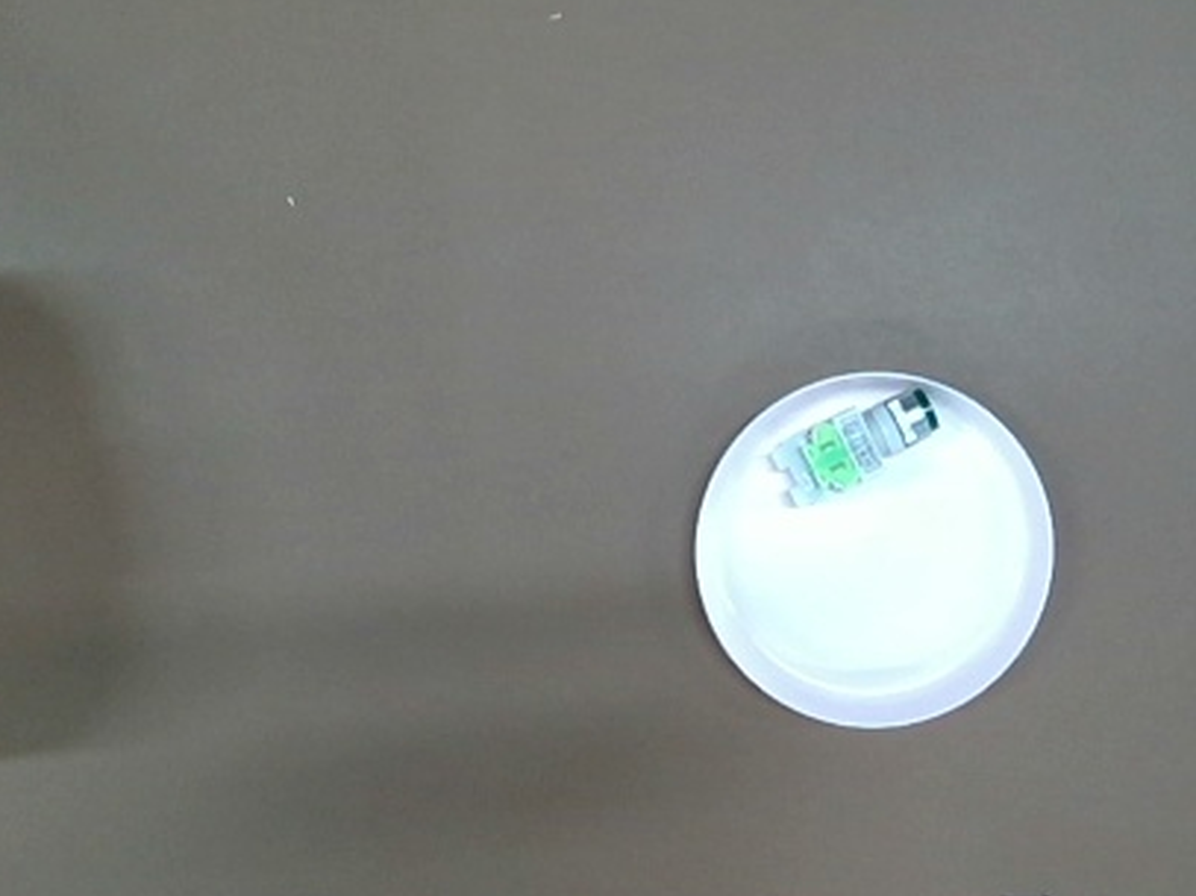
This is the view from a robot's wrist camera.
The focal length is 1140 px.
Teleop here, how wide is the pink plate at (880, 577) so I can set the jaws? 7.3 inches
